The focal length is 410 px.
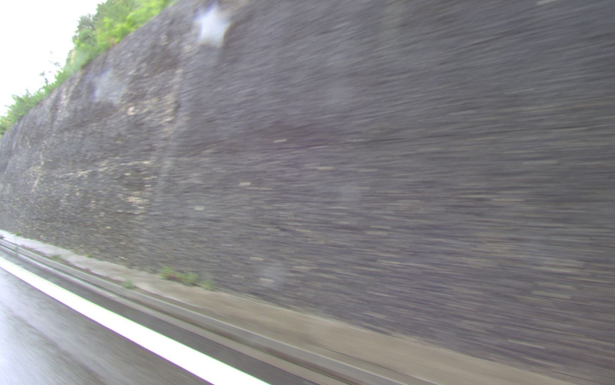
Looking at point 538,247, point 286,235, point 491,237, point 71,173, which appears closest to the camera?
point 538,247

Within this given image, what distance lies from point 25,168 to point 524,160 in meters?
20.9

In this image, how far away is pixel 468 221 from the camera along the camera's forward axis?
3788 millimetres

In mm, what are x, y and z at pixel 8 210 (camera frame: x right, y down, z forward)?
(-13511, 812, 18728)

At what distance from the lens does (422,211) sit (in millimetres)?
4106

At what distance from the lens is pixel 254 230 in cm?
596

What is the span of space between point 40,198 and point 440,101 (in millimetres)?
15127

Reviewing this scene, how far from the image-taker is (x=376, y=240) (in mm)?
4349

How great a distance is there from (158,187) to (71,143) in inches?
302

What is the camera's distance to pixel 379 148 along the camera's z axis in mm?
4692

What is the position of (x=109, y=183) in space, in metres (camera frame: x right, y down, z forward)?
(-4.85, -0.21, 10.14)

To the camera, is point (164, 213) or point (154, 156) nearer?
point (164, 213)

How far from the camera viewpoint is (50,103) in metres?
18.9

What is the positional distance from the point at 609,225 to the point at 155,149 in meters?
7.90

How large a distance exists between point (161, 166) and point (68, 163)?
22.7 feet

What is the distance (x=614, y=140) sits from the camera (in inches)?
124

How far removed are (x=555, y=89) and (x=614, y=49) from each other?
18.9 inches

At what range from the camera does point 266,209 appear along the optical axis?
5.70 meters

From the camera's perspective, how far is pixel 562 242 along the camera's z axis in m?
3.27

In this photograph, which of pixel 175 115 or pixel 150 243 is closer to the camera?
pixel 150 243

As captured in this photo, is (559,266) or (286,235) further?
(286,235)

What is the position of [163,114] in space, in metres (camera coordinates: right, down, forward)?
(-3.16, -1.66, 9.10)

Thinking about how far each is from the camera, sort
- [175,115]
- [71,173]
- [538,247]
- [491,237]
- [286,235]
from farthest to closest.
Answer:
[71,173] > [175,115] > [286,235] > [491,237] > [538,247]
